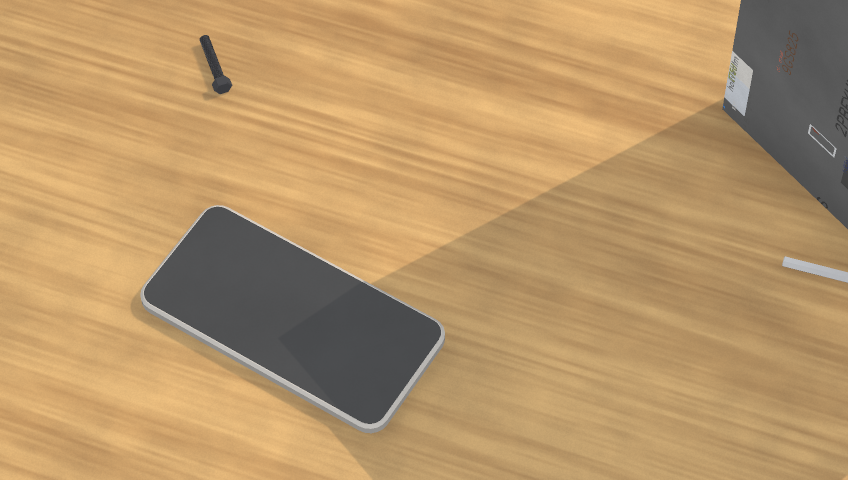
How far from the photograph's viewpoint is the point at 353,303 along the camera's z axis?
118.8 cm

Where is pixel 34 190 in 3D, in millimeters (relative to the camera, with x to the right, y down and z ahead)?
(-213, -27, 1238)

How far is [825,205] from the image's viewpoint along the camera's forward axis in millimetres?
1223

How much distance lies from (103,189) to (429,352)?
20.8 cm

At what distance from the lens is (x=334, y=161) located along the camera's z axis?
1.246 m

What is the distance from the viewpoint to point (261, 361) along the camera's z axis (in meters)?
1.171

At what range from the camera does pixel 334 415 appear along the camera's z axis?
1160mm

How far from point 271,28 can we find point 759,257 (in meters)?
0.309

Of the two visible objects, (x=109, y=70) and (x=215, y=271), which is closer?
(x=215, y=271)

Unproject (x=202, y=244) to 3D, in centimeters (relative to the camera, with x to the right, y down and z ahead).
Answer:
(-11.8, 0.2, 120.9)

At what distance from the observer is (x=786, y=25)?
3.780 feet

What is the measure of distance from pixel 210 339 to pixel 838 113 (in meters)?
0.344

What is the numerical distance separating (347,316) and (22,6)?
0.286 metres

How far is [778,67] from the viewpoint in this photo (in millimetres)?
1182

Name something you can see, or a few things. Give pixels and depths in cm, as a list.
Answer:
- phone (294, 318): 118.4 cm

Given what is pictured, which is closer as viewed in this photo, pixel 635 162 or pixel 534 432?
pixel 534 432

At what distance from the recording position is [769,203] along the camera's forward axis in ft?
4.027
